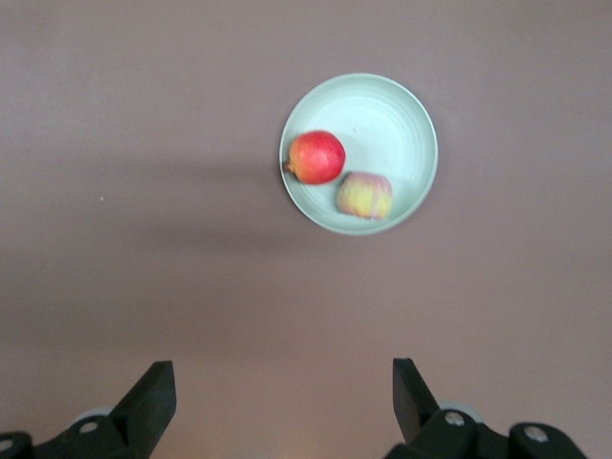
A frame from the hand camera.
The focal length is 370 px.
Centering the tool tip on the green plate seen at <392, 111> calls for a sideways translation of 135 mm right.
Projected onto the approach axis, the distance from the fingertips to the green plate seen at <392, 111> comes to 386 mm.
